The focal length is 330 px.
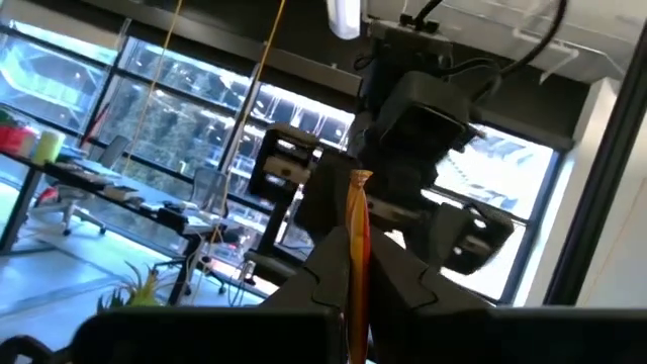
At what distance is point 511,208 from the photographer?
3.30 metres

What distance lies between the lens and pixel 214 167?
3.47 meters

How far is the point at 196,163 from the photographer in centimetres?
350.5

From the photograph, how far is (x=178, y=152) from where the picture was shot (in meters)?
3.52

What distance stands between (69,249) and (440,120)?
361.7 centimetres

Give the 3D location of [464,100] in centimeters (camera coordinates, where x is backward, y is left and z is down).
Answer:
(-20.1, -8.5, -5.3)

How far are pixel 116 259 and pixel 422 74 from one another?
3.54 m

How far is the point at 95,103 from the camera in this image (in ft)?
11.76

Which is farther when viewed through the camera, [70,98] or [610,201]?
[70,98]

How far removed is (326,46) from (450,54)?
10.883 feet

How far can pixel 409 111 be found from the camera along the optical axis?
0.638ft

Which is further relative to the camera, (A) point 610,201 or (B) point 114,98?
(B) point 114,98

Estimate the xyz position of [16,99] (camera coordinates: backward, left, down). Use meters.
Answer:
(-3.640, 3.475, -0.970)

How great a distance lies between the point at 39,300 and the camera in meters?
2.16

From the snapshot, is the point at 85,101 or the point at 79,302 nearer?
the point at 79,302

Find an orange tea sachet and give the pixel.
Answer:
[356, 218]

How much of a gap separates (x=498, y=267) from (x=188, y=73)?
381.9 centimetres

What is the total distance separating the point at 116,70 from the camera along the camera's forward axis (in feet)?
11.74
